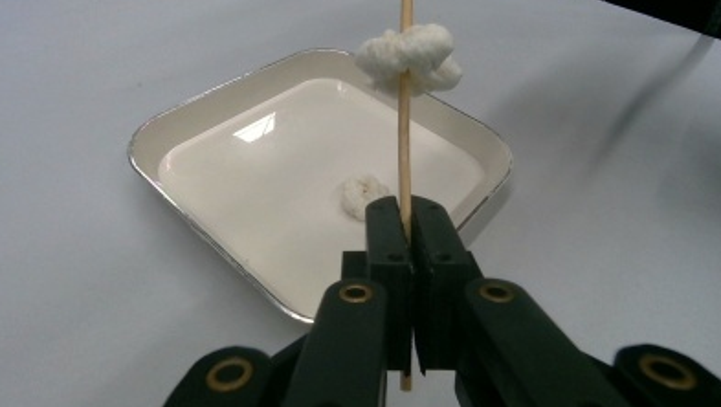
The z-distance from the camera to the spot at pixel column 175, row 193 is 0.187 m.
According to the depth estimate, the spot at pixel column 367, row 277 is 0.078 m from the camera.
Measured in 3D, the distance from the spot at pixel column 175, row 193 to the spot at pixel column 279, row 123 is 0.072 m.
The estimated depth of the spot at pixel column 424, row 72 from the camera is 0.103 m.
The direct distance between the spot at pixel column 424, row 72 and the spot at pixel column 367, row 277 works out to 0.057 m.
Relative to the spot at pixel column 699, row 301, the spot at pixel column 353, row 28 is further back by 0.141 m.
